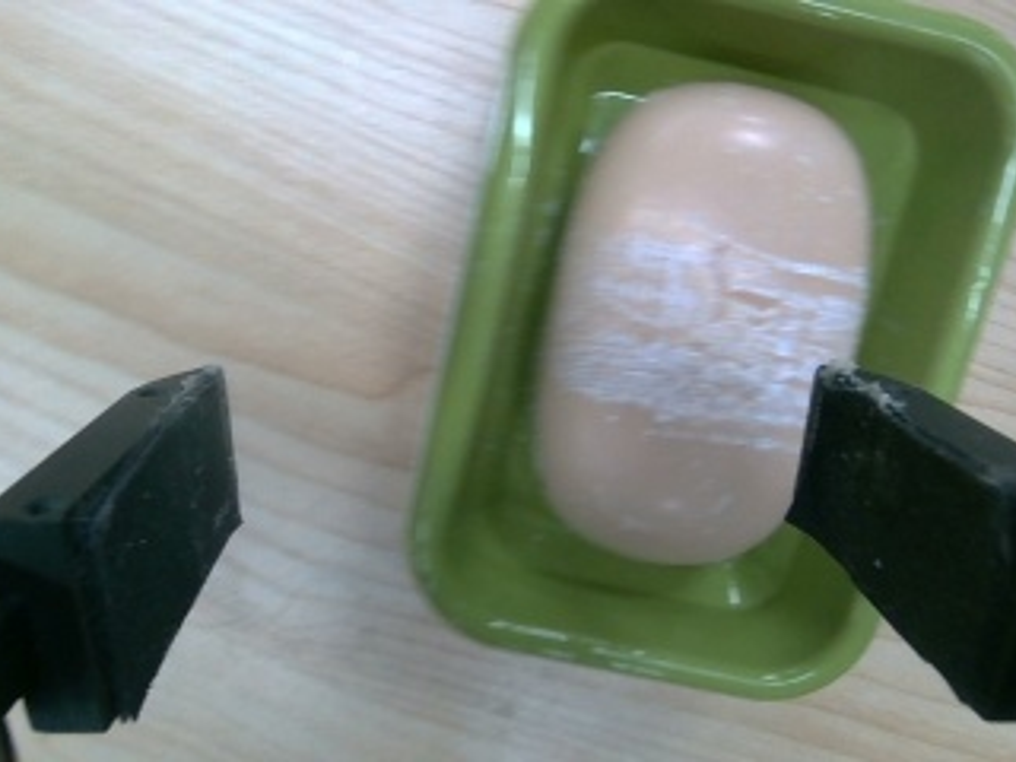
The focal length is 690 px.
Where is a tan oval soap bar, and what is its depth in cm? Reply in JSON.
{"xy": [709, 290], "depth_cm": 11.8}
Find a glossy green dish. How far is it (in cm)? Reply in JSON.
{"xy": [754, 627], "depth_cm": 13.5}
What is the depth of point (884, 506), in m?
0.083
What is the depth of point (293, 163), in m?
0.153
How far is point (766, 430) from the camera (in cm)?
11.8
